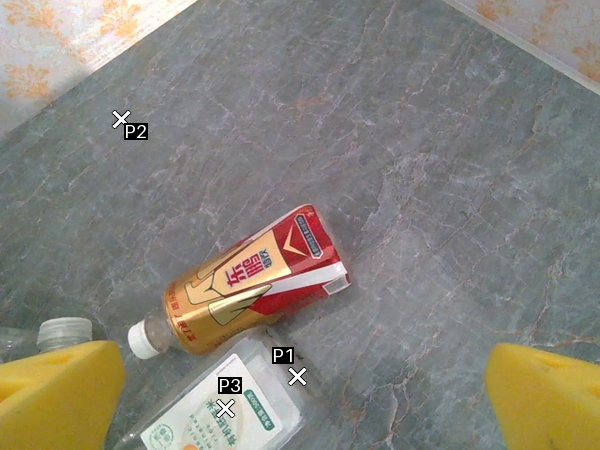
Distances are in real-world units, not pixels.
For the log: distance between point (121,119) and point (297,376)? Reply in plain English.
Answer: Looks like 0.379 m.
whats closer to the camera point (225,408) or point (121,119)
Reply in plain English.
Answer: Looks like point (225,408).
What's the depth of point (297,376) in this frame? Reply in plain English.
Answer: Approximately 0.262 m.
